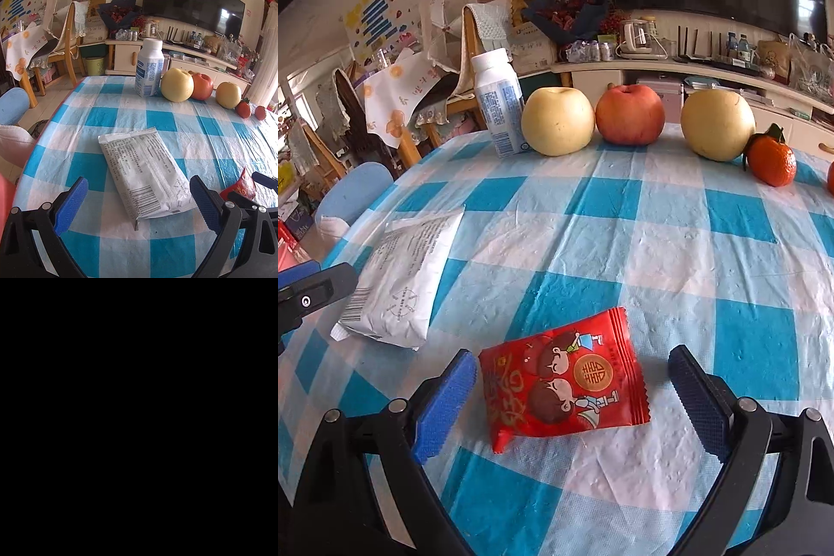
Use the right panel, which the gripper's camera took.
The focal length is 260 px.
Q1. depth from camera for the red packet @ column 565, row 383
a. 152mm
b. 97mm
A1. b.

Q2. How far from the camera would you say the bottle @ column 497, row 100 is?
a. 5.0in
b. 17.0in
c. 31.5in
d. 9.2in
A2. d.

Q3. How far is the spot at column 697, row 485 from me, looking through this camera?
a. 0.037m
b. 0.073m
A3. b.

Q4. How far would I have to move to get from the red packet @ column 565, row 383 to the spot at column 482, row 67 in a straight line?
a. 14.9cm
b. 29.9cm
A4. b.

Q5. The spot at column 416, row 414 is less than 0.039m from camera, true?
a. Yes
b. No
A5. b.

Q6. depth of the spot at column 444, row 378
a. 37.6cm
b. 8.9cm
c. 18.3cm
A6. b.

